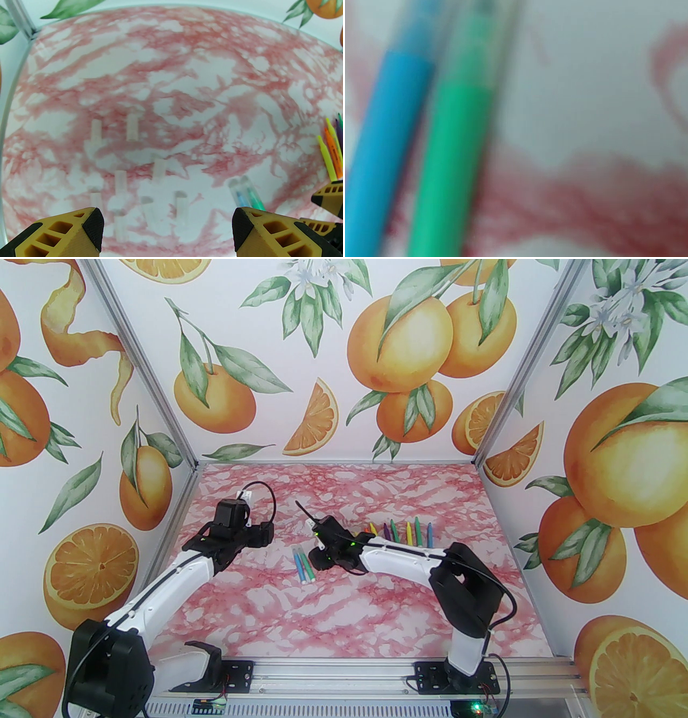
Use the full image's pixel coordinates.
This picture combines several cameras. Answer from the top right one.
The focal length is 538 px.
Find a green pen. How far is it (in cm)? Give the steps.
Location: (449, 186)
Edges: (424, 157), (479, 167)
Size in the image = √((479 − 424)² + (167 − 157)²) = 56 px
Physical size ≈ 1.5 cm
Distance from the camera = focal length × physical size ÷ size in the image = 538 × 1.5 ÷ 56 = 14.4 cm
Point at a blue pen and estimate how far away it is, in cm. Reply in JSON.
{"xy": [373, 186], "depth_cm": 14.2}
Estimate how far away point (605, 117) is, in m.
0.150
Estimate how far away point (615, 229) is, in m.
0.146
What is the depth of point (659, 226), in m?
0.145
